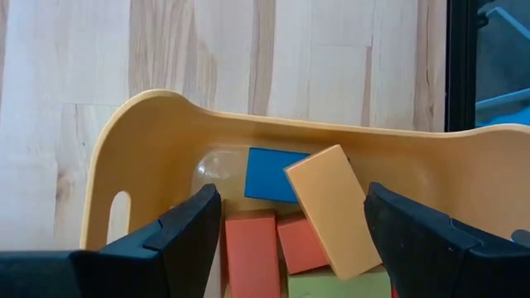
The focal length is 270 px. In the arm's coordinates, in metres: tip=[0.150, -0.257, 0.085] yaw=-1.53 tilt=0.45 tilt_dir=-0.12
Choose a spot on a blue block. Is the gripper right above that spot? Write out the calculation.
Blue block: pixel (277, 175)
Spot straight below the gripper: (277, 191)
Error right in the picture ≈ 0.000 m
Error up in the picture ≈ 0.010 m
Picture right, in the arm's axes = (cos(yaw), sin(yaw)) = (cos(-1.53), sin(-1.53)) = (0.041, -0.999)
Picture up, in the arm's axes = (-sin(yaw), cos(yaw)) = (0.999, 0.041)
Move = error right × picture right + error up × picture up = 0.000 × (0.041, -0.999) + 0.010 × (0.999, 0.041) = (0.010, 0.000) m
New position = tip + move = (0.150, -0.257) + (0.010, 0.000) = (0.160, -0.257) m
Length of the move = √(0.010² + 0.000²) = 0.010 m
Lined up (within 0.02 m)? 0.010 < 0.02, so yes
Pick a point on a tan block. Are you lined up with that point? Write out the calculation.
Tan block: pixel (333, 210)
Spot straight below the gripper: (277, 191)
Error right in the picture ≈ 0.027 m
Error up in the picture ≈ -0.009 m
Picture right, in the arm's axes = (cos(yaw), sin(yaw)) = (cos(-1.53), sin(-1.53)) = (0.041, -0.999)
Picture up, in the arm's axes = (-sin(yaw), cos(yaw)) = (0.999, 0.041)
Move = error right × picture right + error up × picture up = 0.027 × (0.041, -0.999) + (-0.009) × (0.999, 0.041) = (-0.008, -0.027) m
New position = tip + move = (0.150, -0.257) + (-0.008, -0.027) = (0.142, -0.284) m
Length of the move = √((-0.008)² + (-0.027)²) = 0.028 m
Lined up (within 0.02 m)? 0.028 ≥ 0.02, so no
